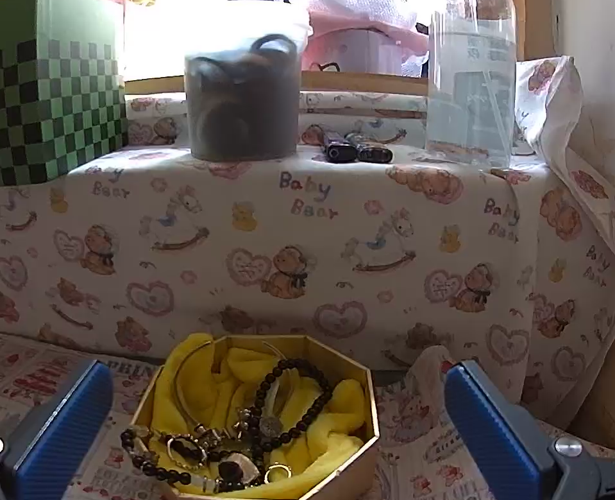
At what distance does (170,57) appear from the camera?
2.066 feet

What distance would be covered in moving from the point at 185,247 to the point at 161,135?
137 mm

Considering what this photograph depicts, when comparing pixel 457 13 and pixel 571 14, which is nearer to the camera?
pixel 457 13

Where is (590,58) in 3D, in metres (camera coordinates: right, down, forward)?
(0.254, -0.167, 0.250)

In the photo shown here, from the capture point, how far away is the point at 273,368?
219 millimetres

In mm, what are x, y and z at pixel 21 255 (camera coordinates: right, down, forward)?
(-222, 4, 248)

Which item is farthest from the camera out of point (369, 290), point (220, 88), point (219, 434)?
point (369, 290)

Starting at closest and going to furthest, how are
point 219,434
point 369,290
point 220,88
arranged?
point 219,434 < point 220,88 < point 369,290

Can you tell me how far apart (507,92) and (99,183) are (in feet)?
0.962

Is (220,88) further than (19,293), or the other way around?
(19,293)

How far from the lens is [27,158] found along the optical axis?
0.196 metres

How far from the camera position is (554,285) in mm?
258

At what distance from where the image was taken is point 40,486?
0.056 metres

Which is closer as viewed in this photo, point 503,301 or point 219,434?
point 219,434

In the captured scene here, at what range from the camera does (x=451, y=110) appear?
260mm

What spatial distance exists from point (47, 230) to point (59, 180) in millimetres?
41

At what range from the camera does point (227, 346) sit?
23.5 centimetres

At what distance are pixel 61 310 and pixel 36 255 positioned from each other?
0.161 ft

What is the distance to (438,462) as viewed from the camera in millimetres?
184

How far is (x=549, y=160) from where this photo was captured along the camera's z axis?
0.759 ft

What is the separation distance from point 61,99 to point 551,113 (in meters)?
0.338

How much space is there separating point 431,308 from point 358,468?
137mm

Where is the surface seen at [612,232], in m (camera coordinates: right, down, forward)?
(0.211, -0.012, 0.211)
